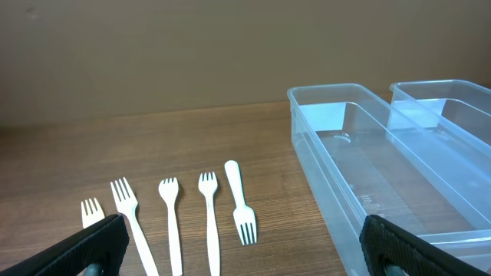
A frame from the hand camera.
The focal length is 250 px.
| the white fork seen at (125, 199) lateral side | left |
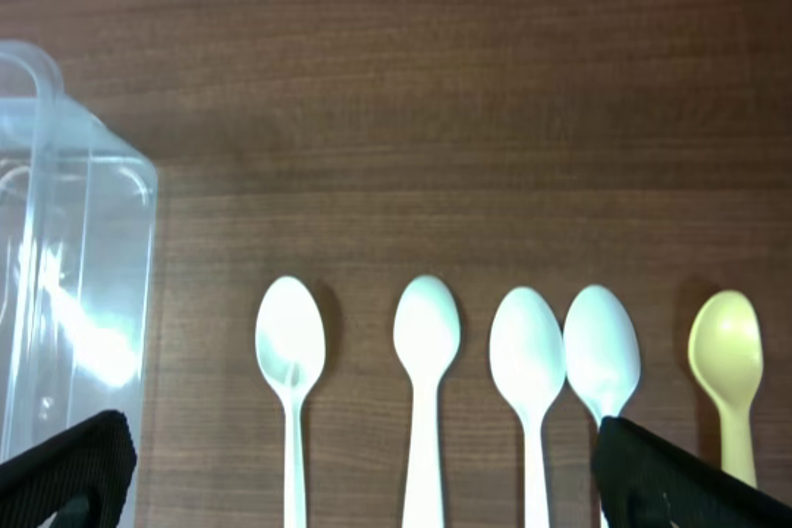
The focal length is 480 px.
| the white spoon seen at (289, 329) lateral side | left |
